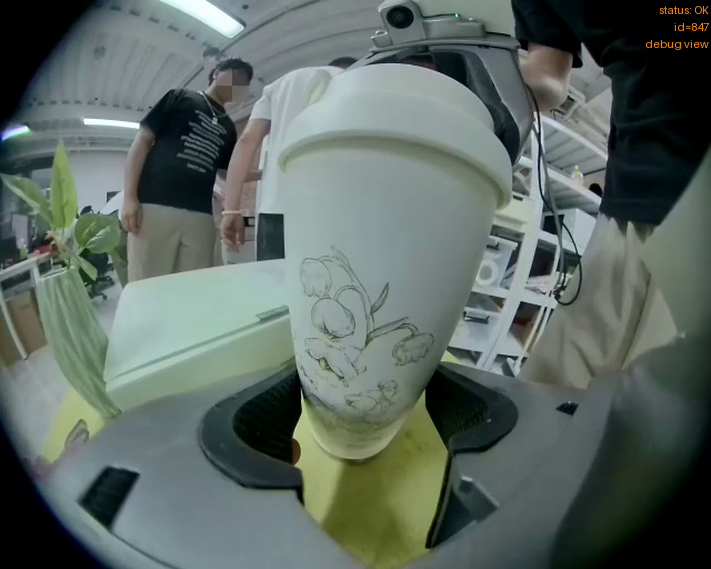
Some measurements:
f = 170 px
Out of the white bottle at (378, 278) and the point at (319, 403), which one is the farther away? point at (319, 403)
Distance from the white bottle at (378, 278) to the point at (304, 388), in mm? 84
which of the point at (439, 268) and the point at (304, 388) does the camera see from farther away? point at (304, 388)
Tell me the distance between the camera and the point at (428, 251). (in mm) 46
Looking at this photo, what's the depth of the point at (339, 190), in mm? 43
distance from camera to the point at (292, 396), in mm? 84
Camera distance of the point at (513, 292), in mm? 908
